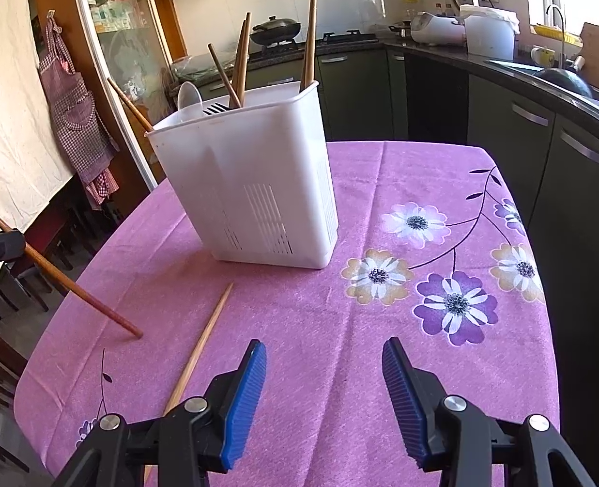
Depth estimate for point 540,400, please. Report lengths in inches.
5.3 in
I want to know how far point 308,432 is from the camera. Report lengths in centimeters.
16.7 cm
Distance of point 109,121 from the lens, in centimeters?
106.7 cm
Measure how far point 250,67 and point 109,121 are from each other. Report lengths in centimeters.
82.3 cm
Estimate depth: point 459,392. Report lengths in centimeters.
16.0 cm
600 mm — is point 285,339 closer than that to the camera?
yes
